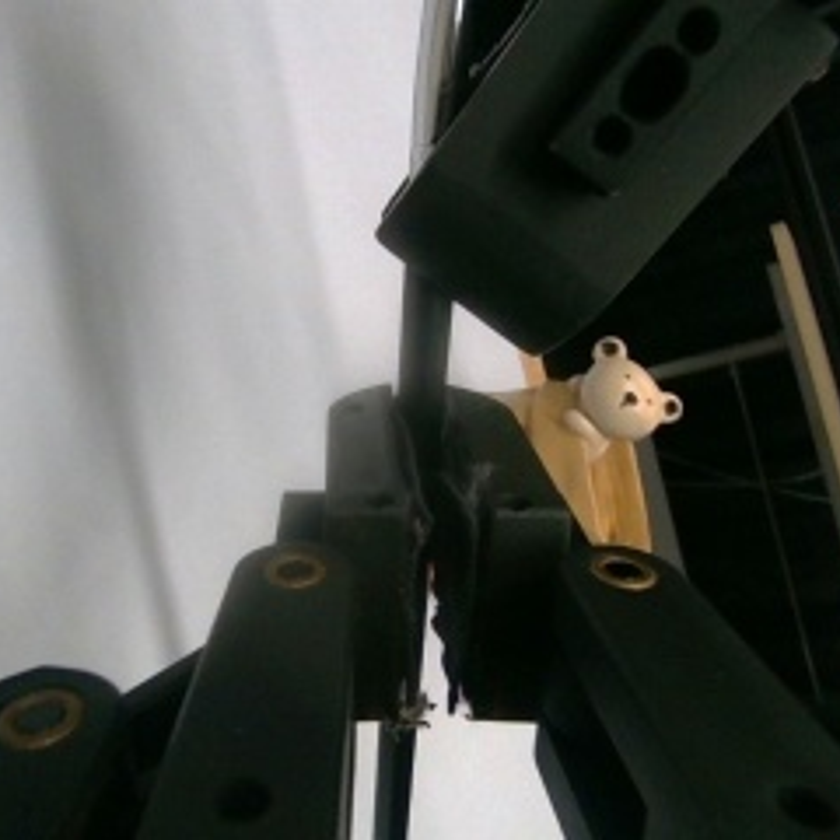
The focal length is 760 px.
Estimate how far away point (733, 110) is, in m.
0.07
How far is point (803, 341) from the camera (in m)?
1.07
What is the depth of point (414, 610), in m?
0.09
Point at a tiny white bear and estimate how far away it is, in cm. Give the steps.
Location: (621, 411)
Opposite edges: (582, 436), (646, 371)
Span in the image = √((646 − 582)² + (436 − 371)²) = 91 px
Real span ≈ 2.9 cm
Depth = focal length × real span / span in the image = 760 × 2.9 / 91 = 24.2 cm
